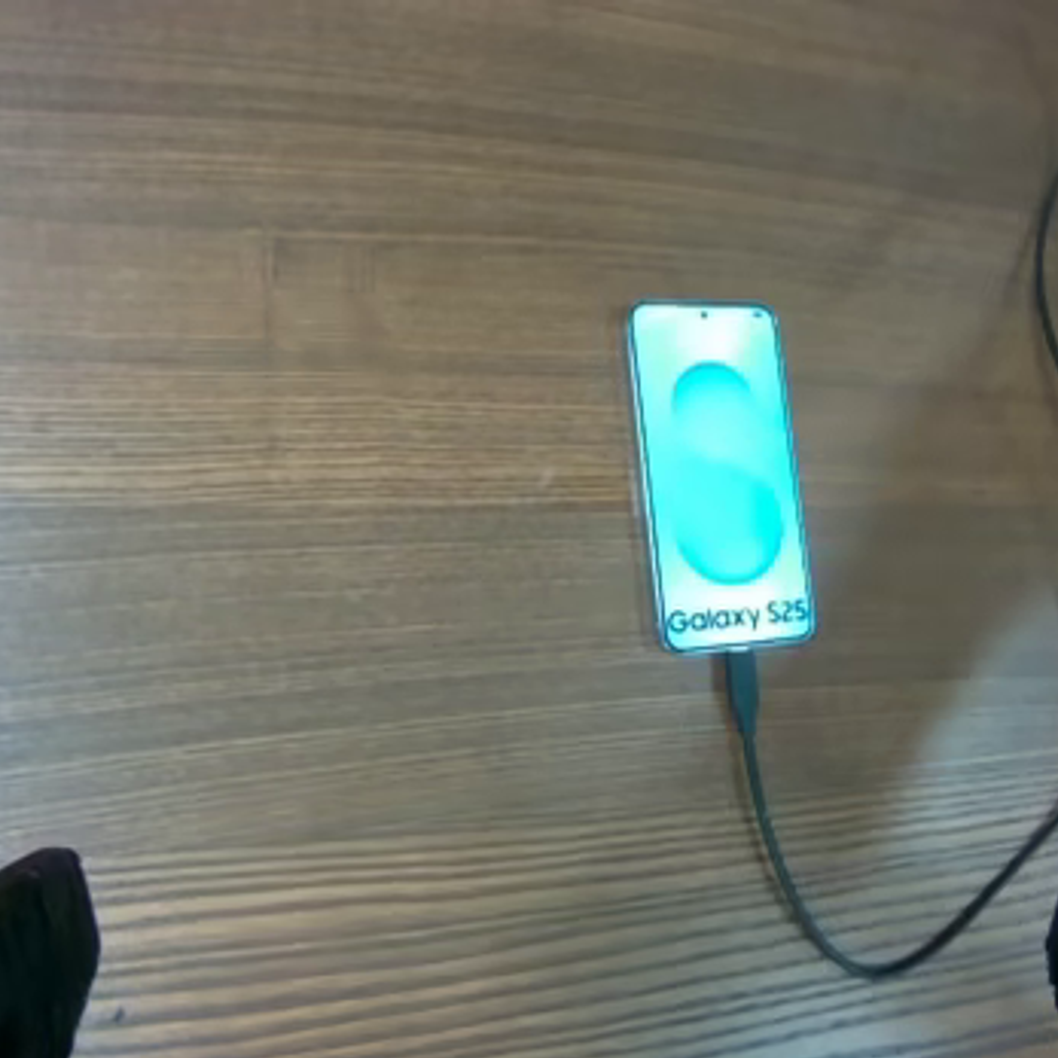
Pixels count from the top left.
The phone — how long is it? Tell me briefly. 14.6 centimeters or so.
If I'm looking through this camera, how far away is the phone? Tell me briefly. Roughly 41.9 centimeters from the viewpoint.
